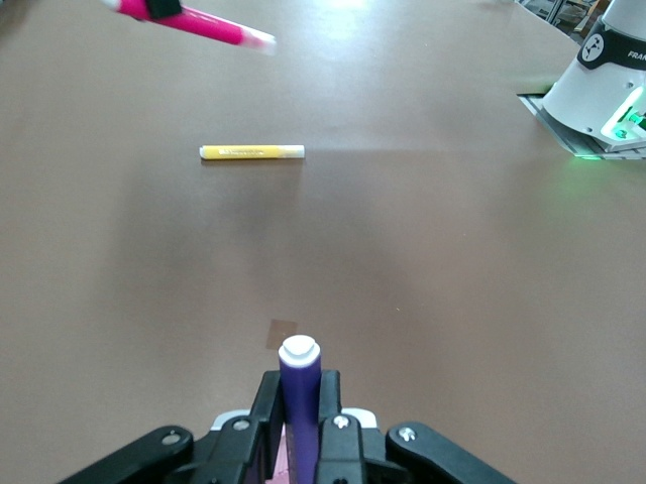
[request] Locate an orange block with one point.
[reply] There isn't an orange block in this view.
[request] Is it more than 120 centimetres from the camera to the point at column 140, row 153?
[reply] no
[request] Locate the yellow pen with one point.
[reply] column 252, row 151
